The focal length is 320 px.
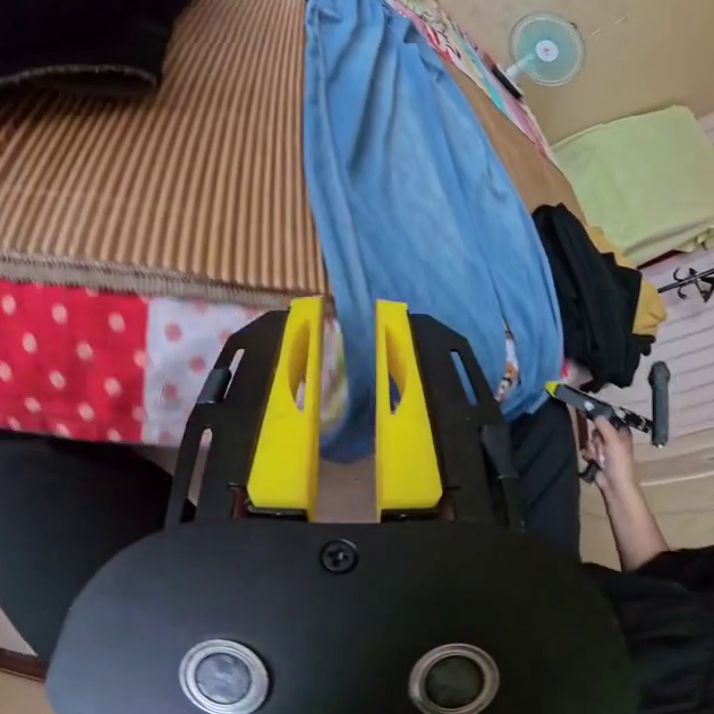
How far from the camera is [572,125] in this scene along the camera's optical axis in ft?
5.12

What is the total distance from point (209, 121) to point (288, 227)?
0.348ft

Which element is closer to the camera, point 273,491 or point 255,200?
point 273,491

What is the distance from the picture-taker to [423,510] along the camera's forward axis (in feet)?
0.22

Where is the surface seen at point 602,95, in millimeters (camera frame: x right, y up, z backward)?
(1651, 1630, -1244)

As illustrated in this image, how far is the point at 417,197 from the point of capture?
309 mm

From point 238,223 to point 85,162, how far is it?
109 mm

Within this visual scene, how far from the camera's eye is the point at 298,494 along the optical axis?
0.07 metres

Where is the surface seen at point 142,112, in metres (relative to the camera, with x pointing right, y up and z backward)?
(-0.151, 0.162, -0.147)

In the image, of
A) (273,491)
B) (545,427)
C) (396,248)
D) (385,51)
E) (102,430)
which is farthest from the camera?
(545,427)

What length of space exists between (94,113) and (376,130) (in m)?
0.27

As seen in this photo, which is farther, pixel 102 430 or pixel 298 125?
pixel 298 125

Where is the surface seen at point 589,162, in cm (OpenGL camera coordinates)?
(166.2, 129.3, -160.8)

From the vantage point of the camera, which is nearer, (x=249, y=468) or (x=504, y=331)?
(x=249, y=468)

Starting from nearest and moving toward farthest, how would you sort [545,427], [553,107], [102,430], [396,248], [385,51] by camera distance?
[102,430] < [396,248] < [385,51] < [545,427] < [553,107]

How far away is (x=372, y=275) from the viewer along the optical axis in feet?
0.80

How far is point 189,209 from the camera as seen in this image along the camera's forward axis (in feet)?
0.54

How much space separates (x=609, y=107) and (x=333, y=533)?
272.1cm

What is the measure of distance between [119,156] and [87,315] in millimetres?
103

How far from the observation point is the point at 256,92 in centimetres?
21.1

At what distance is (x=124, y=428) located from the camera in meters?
0.15

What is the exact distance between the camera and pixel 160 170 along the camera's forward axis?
15.4cm

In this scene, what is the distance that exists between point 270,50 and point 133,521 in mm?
436
